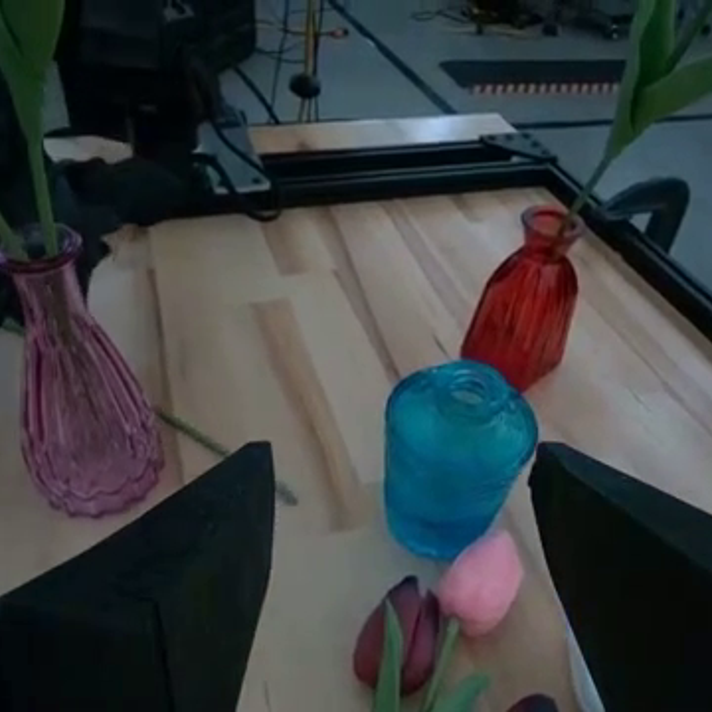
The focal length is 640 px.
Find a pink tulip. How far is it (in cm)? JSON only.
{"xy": [483, 580], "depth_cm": 28.6}
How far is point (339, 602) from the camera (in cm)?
30.2
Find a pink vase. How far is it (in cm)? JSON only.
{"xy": [91, 445], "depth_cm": 30.7}
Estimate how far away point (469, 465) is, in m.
0.276
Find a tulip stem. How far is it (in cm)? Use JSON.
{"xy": [451, 625], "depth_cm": 28.1}
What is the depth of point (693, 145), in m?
2.845
